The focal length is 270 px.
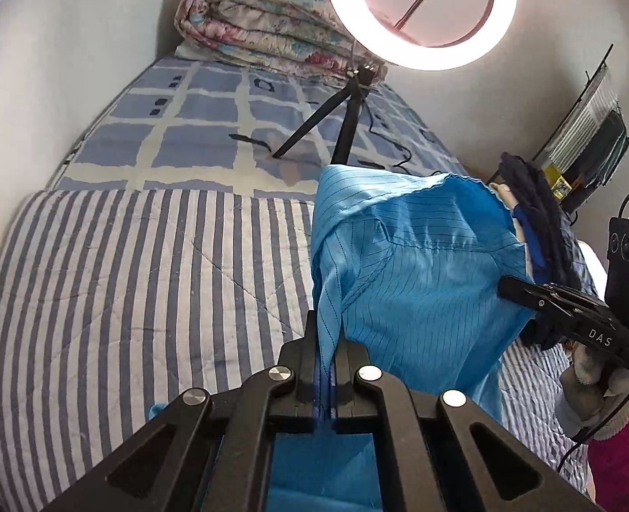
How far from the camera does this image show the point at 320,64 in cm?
72.5

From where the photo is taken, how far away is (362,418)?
2.56 inches

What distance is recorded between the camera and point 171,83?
0.50 meters

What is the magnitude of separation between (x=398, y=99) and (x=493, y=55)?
820 millimetres

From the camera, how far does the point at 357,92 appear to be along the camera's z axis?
0.32m

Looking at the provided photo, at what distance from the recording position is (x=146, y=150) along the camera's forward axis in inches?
13.58

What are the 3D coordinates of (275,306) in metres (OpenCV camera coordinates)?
(-0.039, 0.050, 0.268)

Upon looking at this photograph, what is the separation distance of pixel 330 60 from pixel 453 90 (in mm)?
980

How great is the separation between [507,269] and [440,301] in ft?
0.24

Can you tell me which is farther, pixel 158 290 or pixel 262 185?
pixel 262 185

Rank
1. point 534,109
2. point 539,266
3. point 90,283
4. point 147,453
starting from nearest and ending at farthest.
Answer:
point 147,453 → point 90,283 → point 539,266 → point 534,109

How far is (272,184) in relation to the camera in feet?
1.24

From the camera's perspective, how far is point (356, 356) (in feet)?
0.29

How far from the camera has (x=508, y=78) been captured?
3.654ft

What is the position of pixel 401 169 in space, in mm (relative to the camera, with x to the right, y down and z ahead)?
(197, -198, 576)

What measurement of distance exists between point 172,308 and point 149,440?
0.20 m

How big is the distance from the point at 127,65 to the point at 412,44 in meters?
0.63

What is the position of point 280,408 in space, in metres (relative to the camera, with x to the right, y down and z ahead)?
(-0.010, 0.043, 0.067)

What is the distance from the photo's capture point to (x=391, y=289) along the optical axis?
14.7cm

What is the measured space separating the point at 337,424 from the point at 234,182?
343 millimetres

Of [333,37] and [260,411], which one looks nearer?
[260,411]

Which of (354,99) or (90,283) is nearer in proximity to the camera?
(90,283)

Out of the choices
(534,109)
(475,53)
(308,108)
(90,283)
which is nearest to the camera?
(90,283)
